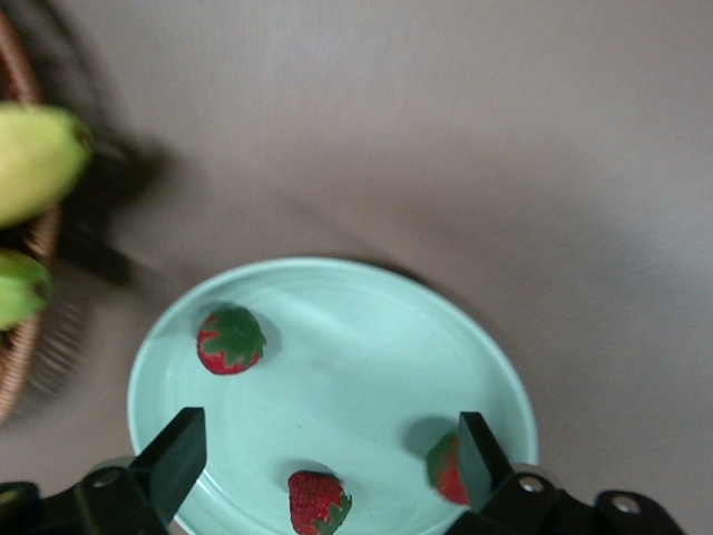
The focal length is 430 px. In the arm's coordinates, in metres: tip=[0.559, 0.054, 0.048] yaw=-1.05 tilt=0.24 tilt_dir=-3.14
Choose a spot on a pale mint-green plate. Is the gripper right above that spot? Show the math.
Pale mint-green plate: at (368, 334)
Where the gripper would land: (352, 365)
Gap right in the picture: about 0.009 m
Gap up in the picture: about 0.017 m
Picture right, in the arm's axes = (cos(yaw), sin(yaw)) = (cos(-1.05), sin(-1.05)) = (0.498, -0.867)
Picture up, in the arm's axes = (-sin(yaw), cos(yaw)) = (0.867, 0.498)
Move = gap right * picture right + gap up * picture up = 0.009 * (0.498, -0.867) + 0.017 * (0.867, 0.498) = (0.019, 0.001) m
Goal = tip + move = (0.559, 0.054) + (0.019, 0.001) = (0.578, 0.055) m
Distance to move = sqrt(0.019^2 + 0.001^2) = 0.019 m
Lined up (within 0.02 m)? 0.019 < 0.02, so yes
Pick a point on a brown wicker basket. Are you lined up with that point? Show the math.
Brown wicker basket: at (22, 368)
Where the gripper would land: (352, 365)
Gap right in the picture: about -0.157 m
Gap up in the picture: about 0.006 m
Picture right, in the arm's axes = (cos(yaw), sin(yaw)) = (cos(-1.05), sin(-1.05)) = (0.498, -0.867)
Picture up, in the arm's axes = (-sin(yaw), cos(yaw)) = (0.867, 0.498)
Move = gap right * picture right + gap up * picture up = -0.157 * (0.498, -0.867) + 0.006 * (0.867, 0.498) = (-0.073, 0.139) m
Goal = tip + move = (0.559, 0.054) + (-0.073, 0.139) = (0.486, 0.193) m
Distance to move = sqrt((-0.073)^2 + 0.139^2) = 0.157 m
Lined up (within 0.02 m)? 0.157 >= 0.02, so no
